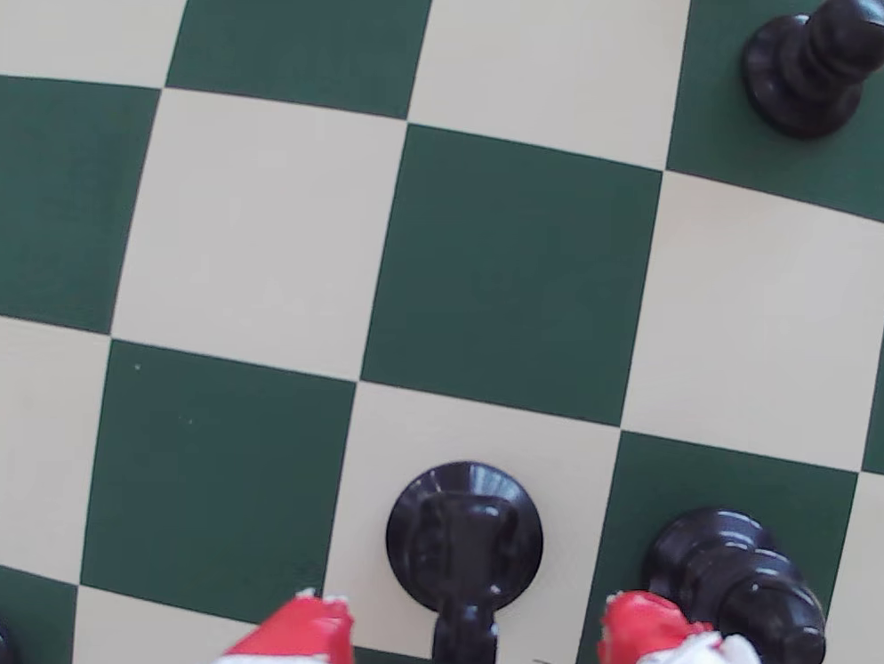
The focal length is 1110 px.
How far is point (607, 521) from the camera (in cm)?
15.4
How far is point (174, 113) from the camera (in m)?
0.15
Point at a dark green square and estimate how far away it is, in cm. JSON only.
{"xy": [519, 227], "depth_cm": 15.1}
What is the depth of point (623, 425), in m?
0.15
